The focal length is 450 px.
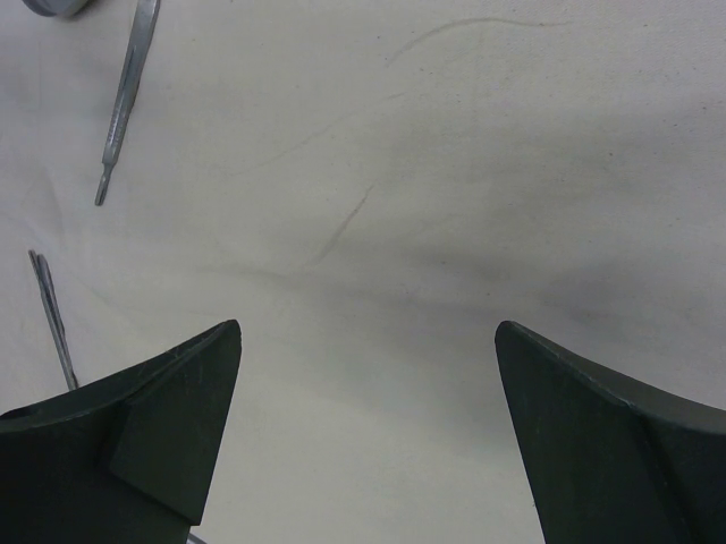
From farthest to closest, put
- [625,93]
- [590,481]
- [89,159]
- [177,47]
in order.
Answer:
[89,159]
[177,47]
[625,93]
[590,481]

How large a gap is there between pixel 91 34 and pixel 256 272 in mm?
157

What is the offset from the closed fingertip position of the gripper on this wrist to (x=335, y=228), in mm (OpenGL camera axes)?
(-15, 41, -51)

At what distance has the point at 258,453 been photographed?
274 mm

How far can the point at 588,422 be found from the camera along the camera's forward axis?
8.7 centimetres

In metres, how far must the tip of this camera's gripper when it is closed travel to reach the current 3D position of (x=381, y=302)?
0.052

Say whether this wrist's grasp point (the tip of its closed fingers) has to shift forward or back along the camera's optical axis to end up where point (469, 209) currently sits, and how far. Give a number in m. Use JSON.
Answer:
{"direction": "forward", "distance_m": 0.021}

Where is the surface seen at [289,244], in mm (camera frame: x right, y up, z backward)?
(-40, 17, -215)

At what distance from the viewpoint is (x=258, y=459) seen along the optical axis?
27.6 centimetres

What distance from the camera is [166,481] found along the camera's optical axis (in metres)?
0.096

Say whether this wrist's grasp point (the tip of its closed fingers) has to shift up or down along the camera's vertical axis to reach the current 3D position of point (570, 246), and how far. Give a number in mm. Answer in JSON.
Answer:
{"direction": "up", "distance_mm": 29}

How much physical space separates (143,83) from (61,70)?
0.070 m

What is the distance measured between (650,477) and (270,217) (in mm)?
184

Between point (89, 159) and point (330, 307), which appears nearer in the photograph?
point (330, 307)

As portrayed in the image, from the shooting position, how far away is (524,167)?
15.7 cm

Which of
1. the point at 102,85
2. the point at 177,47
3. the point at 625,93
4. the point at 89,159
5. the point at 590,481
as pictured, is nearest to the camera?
the point at 590,481

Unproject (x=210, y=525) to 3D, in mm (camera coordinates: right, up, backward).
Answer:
(-119, -181, -325)

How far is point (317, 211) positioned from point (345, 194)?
0.017 metres

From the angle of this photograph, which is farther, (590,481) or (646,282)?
(646,282)

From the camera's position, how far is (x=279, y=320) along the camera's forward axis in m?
0.232

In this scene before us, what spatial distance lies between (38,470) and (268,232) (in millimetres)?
167

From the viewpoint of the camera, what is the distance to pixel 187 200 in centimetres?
23.8

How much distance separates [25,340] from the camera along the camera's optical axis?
0.379 metres

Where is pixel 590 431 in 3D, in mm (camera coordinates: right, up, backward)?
(43, -30, -87)

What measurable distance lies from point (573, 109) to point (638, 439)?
0.368ft

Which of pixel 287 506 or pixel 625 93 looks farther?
pixel 287 506

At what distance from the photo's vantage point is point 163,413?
3.72 inches
